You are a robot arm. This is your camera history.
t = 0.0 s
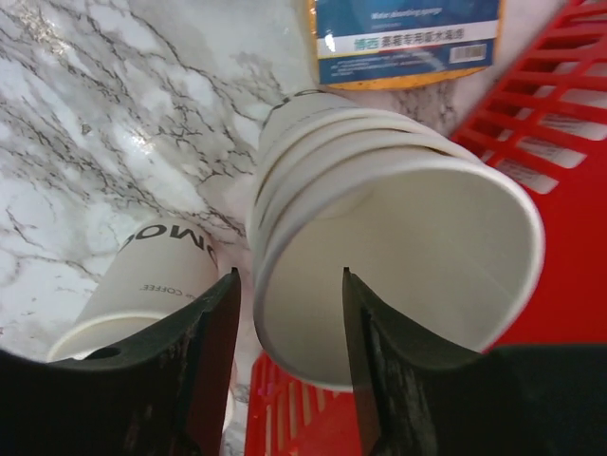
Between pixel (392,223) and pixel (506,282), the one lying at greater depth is pixel (392,223).
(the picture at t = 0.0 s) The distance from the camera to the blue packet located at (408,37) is 194 mm.
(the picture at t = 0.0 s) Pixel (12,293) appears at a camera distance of 269 mm.
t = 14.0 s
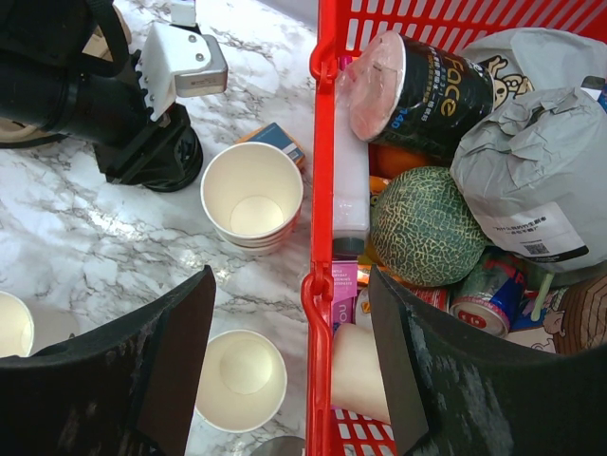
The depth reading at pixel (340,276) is 394 mm.
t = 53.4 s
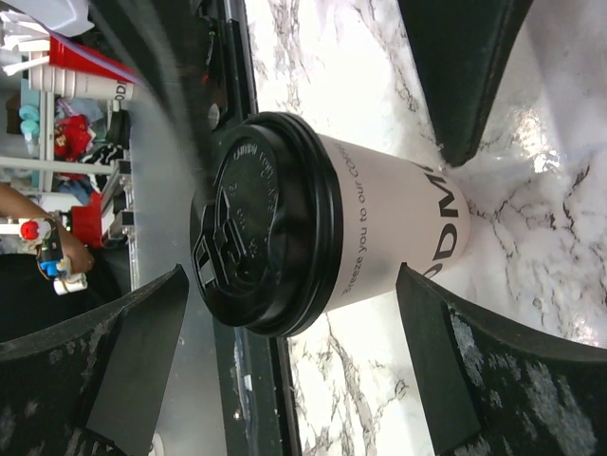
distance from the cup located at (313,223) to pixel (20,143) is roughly 2439 mm
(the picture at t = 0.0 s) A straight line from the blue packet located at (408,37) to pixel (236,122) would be 111 mm long.
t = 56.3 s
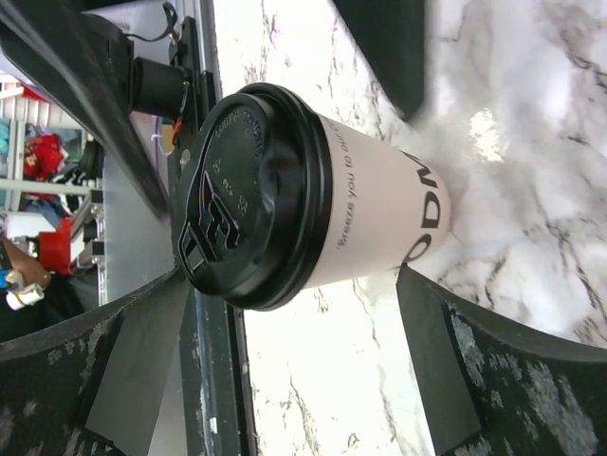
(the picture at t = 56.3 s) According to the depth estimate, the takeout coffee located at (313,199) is 120 mm from the camera.
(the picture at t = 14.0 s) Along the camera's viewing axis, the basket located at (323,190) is 251 mm out.
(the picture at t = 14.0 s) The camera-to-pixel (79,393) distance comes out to 61 mm.
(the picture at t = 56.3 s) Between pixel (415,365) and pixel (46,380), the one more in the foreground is pixel (46,380).
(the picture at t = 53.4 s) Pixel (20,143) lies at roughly 1968 mm from the camera.
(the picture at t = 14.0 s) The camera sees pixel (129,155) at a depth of 325 mm.
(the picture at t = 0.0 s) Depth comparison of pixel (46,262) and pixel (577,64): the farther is pixel (46,262).
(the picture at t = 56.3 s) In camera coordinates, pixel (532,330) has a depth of 86 mm.
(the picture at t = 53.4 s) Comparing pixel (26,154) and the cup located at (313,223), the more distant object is pixel (26,154).
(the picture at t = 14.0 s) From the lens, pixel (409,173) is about 357 mm away.
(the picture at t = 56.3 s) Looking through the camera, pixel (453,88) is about 199 mm away.
